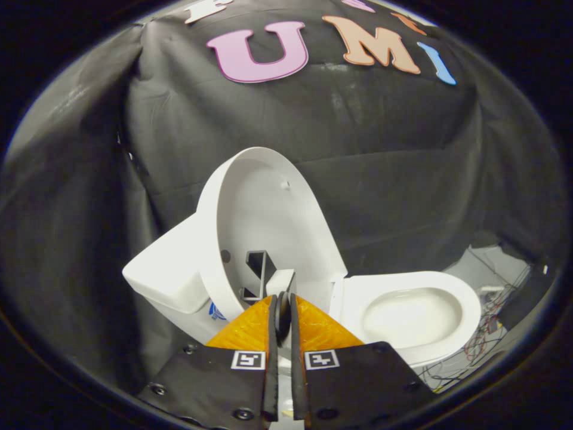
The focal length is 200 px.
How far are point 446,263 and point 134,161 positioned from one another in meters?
1.469

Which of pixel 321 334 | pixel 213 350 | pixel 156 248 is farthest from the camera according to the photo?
pixel 156 248

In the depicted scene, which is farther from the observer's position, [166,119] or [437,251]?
[437,251]

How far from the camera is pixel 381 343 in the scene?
0.064 meters

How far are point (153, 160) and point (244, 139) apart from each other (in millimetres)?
325

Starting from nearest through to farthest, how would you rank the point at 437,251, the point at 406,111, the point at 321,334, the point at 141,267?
the point at 321,334
the point at 141,267
the point at 406,111
the point at 437,251

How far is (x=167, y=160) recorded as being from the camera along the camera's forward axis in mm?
538

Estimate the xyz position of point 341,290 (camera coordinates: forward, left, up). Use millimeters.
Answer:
(388, -121, -189)

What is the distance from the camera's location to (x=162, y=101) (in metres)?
0.446

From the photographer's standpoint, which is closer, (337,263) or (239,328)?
(239,328)

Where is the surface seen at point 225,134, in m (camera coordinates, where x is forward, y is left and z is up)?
(0.530, 0.186, 0.282)

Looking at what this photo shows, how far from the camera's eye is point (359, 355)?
0.190 ft

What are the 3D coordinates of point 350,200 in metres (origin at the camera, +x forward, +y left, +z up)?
(0.636, -0.215, 0.056)

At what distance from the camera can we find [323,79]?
0.457m

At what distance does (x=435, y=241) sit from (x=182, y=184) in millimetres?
1054

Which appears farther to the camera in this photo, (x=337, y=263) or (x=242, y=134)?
(x=242, y=134)

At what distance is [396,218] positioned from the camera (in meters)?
0.661

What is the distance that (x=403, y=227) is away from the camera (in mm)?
672

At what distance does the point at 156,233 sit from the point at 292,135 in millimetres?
595

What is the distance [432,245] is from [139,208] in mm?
1175

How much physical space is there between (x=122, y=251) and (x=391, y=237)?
95.0 cm

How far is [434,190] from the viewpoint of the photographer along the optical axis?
2.066ft

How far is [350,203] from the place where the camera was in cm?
63.9
